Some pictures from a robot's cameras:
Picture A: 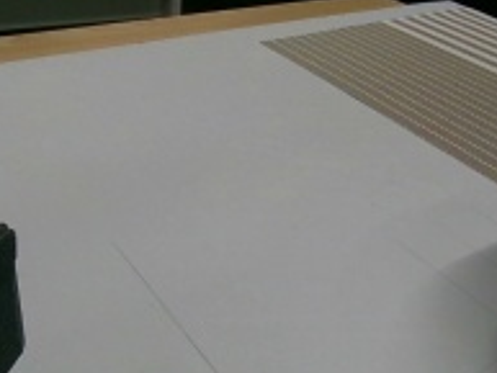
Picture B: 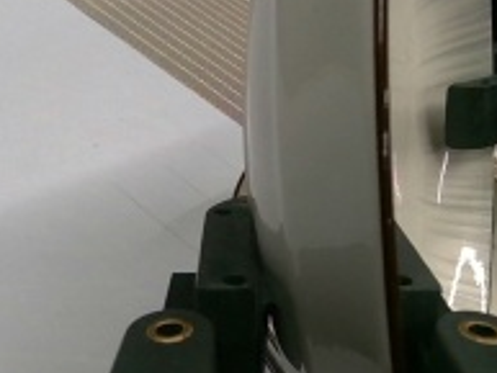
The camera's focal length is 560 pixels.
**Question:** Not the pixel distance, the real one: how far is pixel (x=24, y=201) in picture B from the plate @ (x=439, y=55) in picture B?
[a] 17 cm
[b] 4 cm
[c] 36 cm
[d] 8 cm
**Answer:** [a]

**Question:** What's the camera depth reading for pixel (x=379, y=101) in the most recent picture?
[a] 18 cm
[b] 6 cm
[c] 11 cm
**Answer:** [b]

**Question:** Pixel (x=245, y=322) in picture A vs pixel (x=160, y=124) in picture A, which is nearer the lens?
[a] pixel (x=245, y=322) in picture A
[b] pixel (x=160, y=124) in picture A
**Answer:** [a]

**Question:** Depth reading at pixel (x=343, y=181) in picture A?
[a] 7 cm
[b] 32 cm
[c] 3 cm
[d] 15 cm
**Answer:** [b]

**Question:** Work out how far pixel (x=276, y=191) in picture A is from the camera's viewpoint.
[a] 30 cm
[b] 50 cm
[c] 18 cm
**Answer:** [a]

